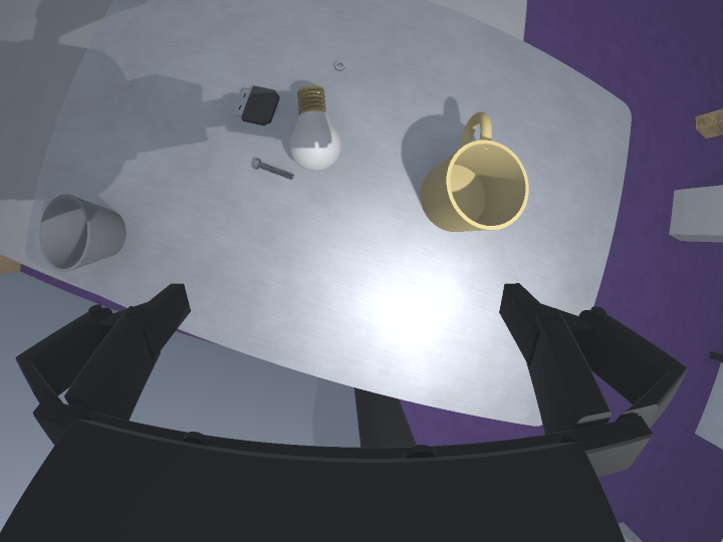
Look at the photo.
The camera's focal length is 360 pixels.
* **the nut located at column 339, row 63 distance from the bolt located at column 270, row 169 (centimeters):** 13.0
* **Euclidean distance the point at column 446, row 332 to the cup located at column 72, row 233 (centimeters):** 40.2
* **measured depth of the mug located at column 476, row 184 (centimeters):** 33.9
